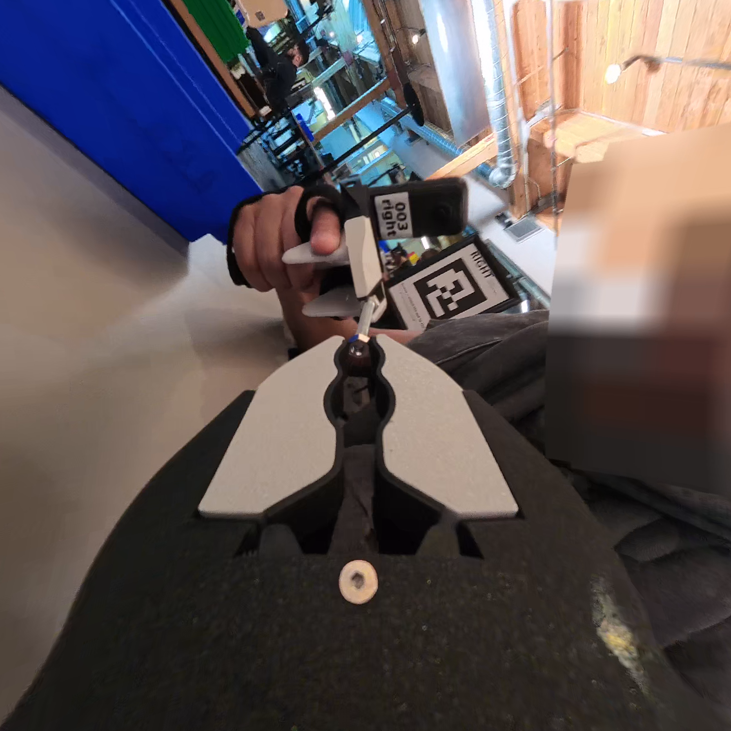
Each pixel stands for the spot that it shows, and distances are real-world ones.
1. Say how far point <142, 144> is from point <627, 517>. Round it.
About 54 centimetres.
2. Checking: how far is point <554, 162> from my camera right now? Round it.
About 349 centimetres.
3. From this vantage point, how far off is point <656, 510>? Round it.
About 29 centimetres.
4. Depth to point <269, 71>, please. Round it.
About 268 centimetres.
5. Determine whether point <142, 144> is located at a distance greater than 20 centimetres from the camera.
Yes.
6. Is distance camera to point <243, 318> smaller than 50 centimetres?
Yes.
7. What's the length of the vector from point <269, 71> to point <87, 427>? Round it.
About 366 centimetres.
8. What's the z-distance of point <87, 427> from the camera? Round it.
About 16 centimetres.
